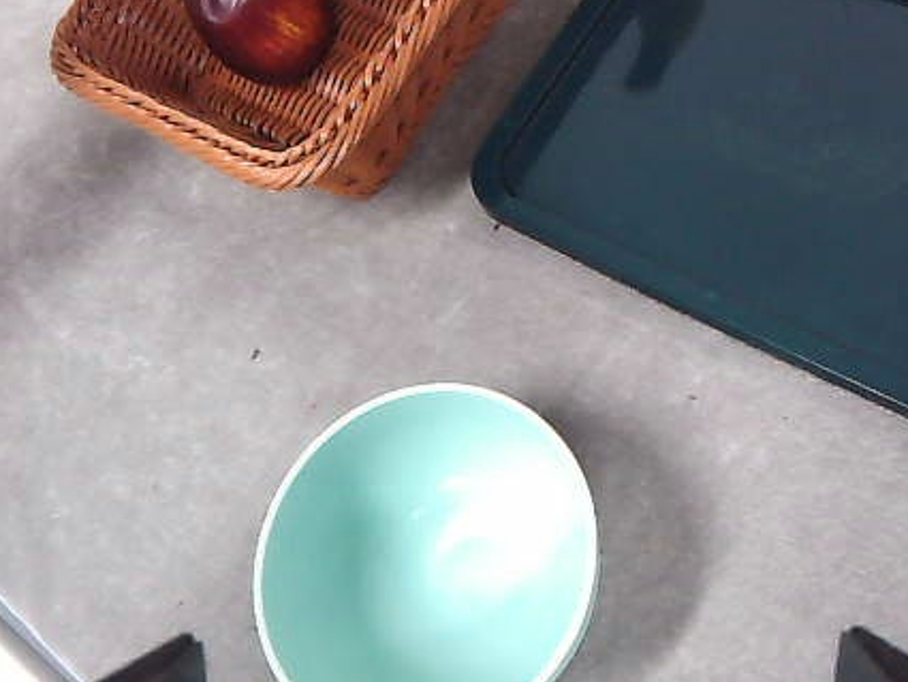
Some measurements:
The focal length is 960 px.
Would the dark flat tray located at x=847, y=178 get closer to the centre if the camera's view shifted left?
no
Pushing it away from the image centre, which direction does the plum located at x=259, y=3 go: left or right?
left
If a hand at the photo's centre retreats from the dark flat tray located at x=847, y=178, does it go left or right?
left
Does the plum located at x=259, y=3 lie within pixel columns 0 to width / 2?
yes
